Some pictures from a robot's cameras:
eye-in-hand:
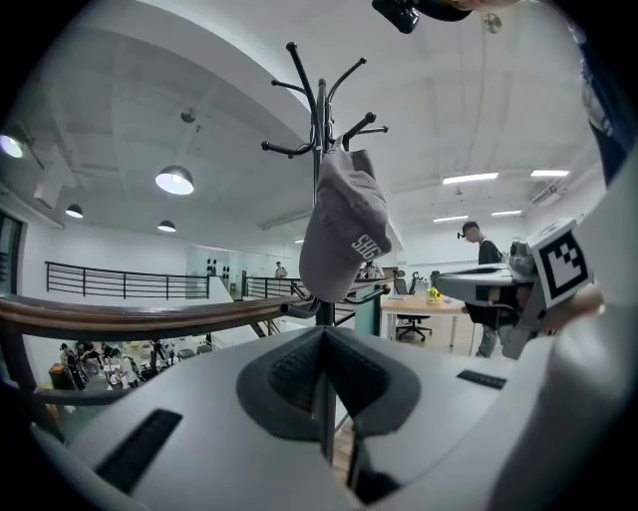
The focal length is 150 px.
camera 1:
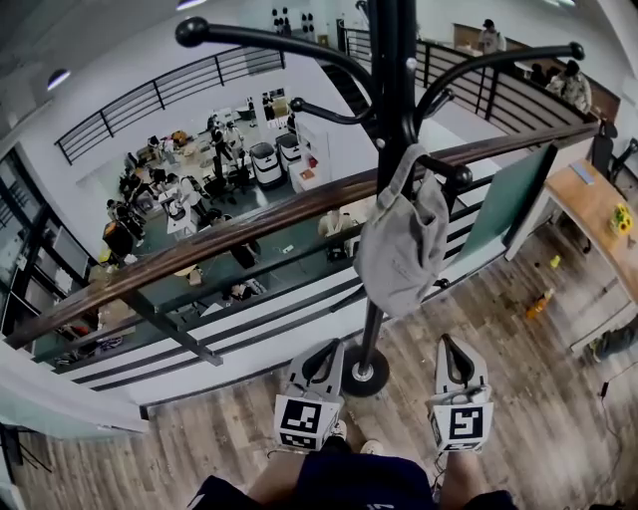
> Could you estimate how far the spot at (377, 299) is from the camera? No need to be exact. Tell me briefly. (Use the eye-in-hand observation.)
The spot at (377, 299) has a depth from the camera of 1.5 m.
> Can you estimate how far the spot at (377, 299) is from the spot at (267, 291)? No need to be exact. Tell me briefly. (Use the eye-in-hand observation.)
Straight-line distance, the spot at (267, 291) to the spot at (377, 299): 4.4 m.
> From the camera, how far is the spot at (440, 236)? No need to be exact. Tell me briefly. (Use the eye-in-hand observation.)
The distance between the lens and the spot at (440, 236) is 4.8 m.
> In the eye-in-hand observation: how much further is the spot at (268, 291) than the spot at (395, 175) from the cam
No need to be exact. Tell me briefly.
The difference in camera distance, the spot at (268, 291) minus the spot at (395, 175), is 1.8 m.
